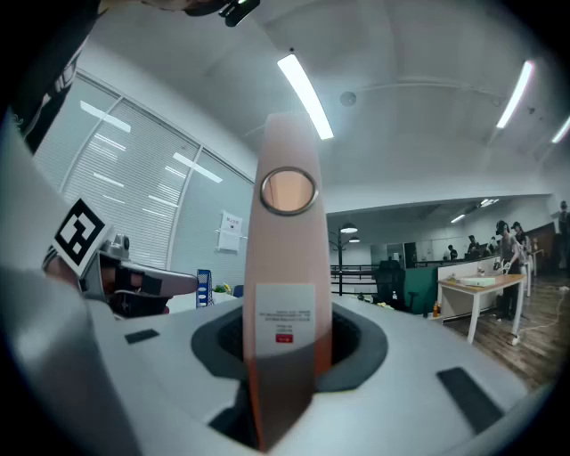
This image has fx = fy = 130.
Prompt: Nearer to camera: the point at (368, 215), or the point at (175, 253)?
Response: The point at (175, 253).

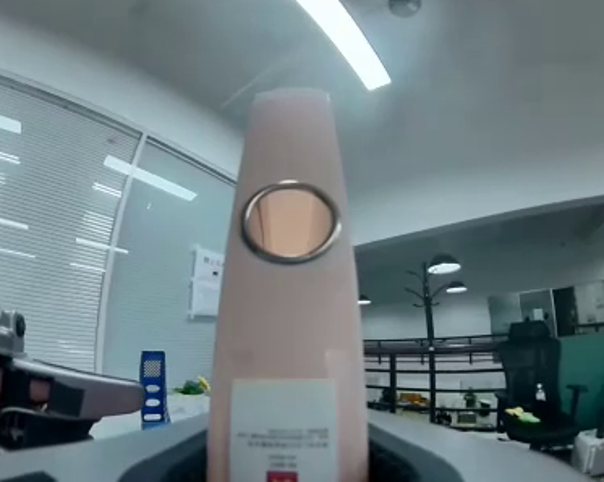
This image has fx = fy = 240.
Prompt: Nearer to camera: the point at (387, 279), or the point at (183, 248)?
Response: The point at (183, 248).

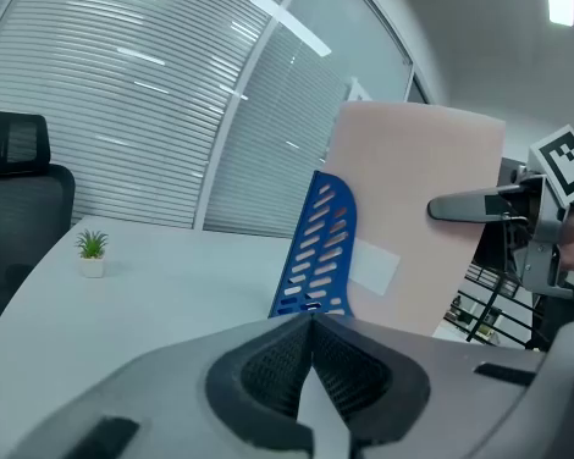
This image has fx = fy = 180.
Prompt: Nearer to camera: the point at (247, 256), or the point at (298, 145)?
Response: The point at (247, 256).

